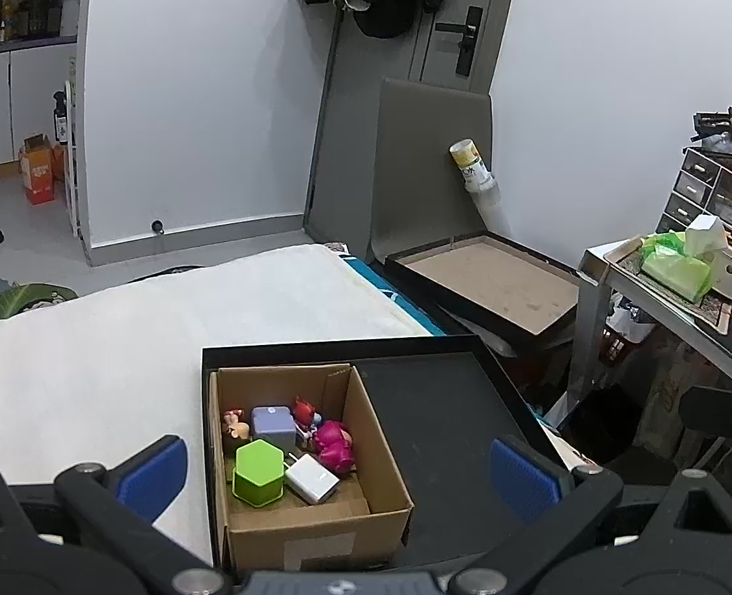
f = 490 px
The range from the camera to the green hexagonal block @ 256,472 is 0.431 meters.
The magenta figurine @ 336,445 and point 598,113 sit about 0.966 meters from each other.
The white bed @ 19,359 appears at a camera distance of 0.559 meters.
